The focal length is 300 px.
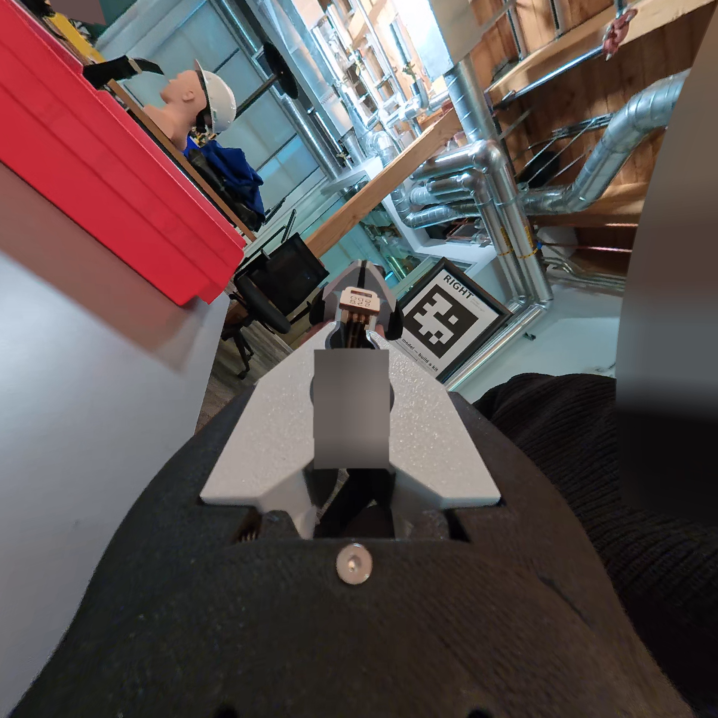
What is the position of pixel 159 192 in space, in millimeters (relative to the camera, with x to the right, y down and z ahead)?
(-202, -168, 305)

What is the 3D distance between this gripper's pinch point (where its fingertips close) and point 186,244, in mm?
285

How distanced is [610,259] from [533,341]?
1032mm

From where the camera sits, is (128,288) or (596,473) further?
(128,288)

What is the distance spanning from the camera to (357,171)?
4239mm

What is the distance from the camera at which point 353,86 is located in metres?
3.988

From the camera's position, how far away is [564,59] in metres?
1.972

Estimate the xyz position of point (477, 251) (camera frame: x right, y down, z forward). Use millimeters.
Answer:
(1361, -1236, 3464)

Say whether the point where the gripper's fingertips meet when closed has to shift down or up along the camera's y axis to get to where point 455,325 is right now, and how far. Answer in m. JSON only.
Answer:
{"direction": "up", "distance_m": 0.076}

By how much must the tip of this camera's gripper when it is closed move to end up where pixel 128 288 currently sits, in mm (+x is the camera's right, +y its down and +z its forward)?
(-226, -55, 142)

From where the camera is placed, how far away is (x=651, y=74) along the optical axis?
1989 millimetres

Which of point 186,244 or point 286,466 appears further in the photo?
point 186,244

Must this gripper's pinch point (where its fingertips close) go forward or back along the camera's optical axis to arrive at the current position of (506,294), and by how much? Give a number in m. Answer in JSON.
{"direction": "forward", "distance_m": 3.226}

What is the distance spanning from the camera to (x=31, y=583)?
9.9 centimetres

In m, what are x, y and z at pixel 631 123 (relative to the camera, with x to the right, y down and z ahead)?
(1.431, -1.235, 1.580)

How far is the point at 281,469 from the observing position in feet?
0.229

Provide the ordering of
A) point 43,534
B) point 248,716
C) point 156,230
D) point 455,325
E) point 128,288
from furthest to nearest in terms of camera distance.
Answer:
point 455,325
point 156,230
point 128,288
point 43,534
point 248,716

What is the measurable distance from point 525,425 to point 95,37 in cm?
652.5

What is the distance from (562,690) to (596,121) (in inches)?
138.41

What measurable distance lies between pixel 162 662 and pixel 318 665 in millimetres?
21

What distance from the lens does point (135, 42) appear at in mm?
4719

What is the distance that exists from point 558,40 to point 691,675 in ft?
11.195

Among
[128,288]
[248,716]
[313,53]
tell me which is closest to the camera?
[248,716]

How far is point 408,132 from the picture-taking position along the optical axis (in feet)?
12.349

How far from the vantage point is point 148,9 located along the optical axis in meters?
4.498

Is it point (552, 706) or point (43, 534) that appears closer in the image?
point (552, 706)

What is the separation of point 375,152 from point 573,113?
7.302 feet
